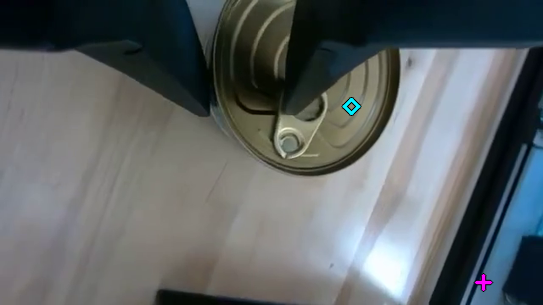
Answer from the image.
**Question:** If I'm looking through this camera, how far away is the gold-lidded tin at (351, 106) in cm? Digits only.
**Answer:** 10.8

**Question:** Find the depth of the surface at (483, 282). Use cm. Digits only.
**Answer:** 18.8

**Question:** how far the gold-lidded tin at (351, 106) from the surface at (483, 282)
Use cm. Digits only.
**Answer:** 17.8

